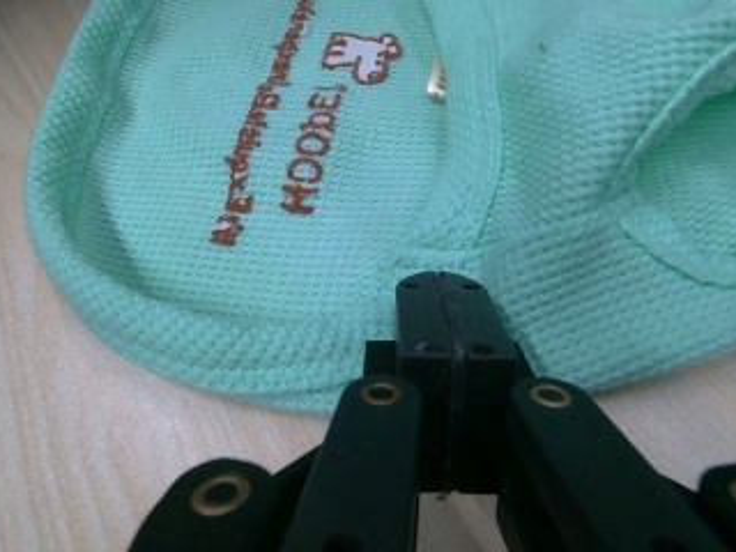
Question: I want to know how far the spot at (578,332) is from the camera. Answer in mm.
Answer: 89 millimeters

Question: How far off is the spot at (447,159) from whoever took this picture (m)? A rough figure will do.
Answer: 0.11 meters

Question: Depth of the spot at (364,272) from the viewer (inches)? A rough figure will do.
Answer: 4 inches

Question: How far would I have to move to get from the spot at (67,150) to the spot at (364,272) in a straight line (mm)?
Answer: 88 millimeters

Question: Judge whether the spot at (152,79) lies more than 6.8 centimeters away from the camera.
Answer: Yes

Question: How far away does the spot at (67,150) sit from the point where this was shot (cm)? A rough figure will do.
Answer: 13 centimeters

